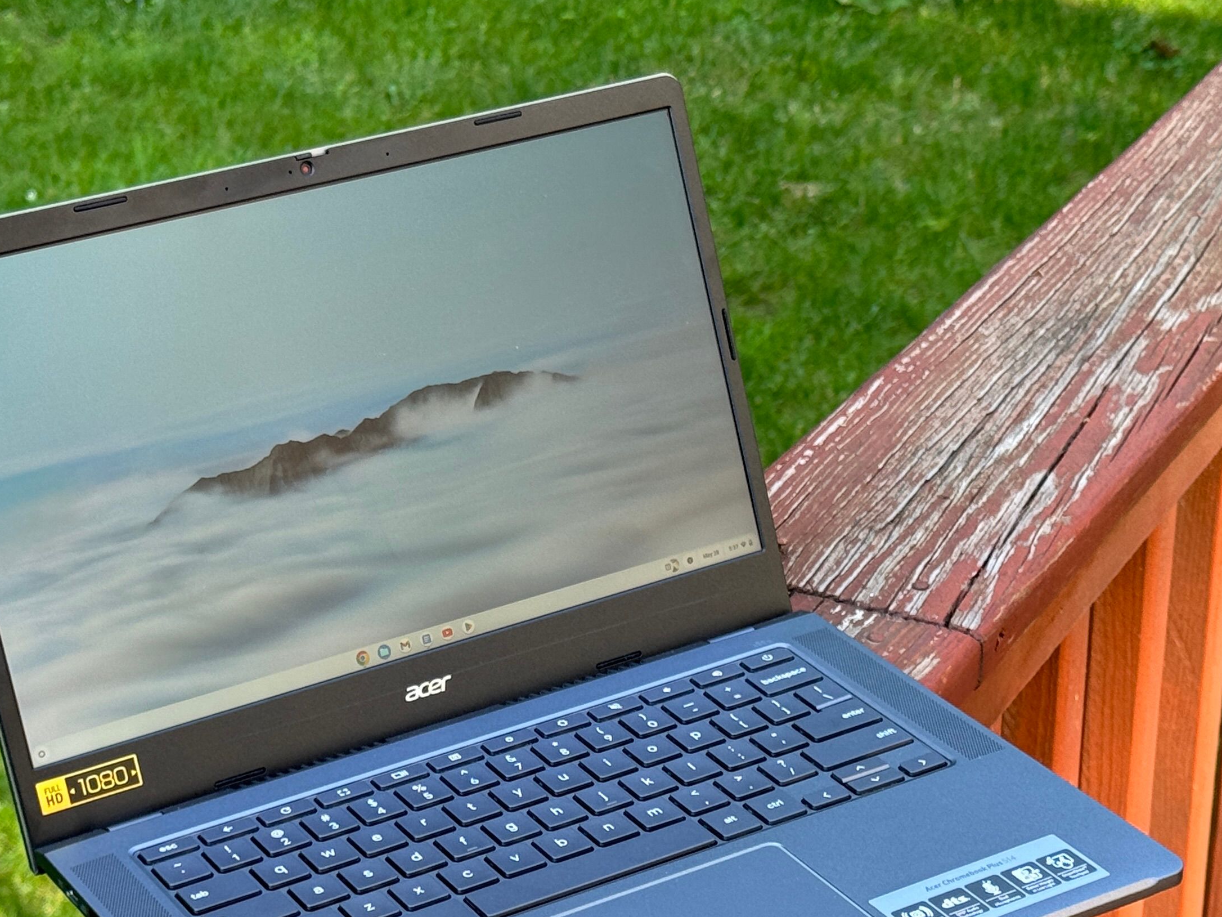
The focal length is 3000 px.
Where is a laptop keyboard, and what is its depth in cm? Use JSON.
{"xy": [531, 818], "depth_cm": 101.0}
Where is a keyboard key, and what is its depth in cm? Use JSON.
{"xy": [590, 871], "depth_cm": 98.3}
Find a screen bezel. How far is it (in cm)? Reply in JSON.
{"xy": [383, 682], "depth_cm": 106.8}
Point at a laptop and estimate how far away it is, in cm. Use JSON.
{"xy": [445, 632], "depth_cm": 108.2}
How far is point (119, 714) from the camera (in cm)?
103.0
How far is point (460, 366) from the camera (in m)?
1.095
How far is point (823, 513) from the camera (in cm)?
120.4
